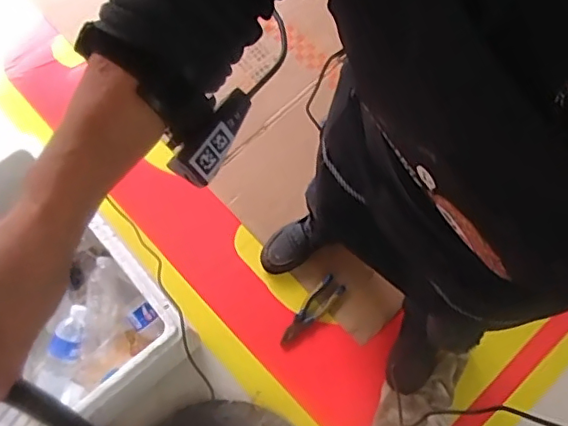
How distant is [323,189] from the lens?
780mm

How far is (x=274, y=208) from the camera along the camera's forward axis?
4.633 ft

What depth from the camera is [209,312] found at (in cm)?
130.2

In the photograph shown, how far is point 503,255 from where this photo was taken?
0.314 metres

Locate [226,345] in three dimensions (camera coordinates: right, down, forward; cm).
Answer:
(-13.3, 30.6, 129.3)

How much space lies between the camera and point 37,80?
1.605 m

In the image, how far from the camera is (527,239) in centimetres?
28.8

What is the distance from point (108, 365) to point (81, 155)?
1040 mm

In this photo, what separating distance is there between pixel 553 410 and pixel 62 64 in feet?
5.187

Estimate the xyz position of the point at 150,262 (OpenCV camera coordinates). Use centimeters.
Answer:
(-29.8, 11.0, 125.0)

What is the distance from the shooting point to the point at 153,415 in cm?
124.6

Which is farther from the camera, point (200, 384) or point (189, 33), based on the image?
point (200, 384)

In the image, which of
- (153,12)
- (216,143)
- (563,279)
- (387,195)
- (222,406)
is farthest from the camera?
(222,406)

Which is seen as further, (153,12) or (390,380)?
(390,380)

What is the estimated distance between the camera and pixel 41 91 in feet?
5.334

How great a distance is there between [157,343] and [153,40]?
33.45 inches

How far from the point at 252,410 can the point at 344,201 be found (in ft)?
2.251

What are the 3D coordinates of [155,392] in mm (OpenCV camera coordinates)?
(-291, 406, 1268)

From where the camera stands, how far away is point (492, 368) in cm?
134.4

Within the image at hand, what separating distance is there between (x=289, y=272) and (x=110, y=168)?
3.451ft

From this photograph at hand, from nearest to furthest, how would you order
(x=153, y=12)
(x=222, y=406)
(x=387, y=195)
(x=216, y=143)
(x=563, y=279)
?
1. (x=563, y=279)
2. (x=153, y=12)
3. (x=216, y=143)
4. (x=387, y=195)
5. (x=222, y=406)

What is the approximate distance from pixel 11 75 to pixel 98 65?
1416mm

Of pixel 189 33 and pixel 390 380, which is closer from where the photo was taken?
pixel 189 33
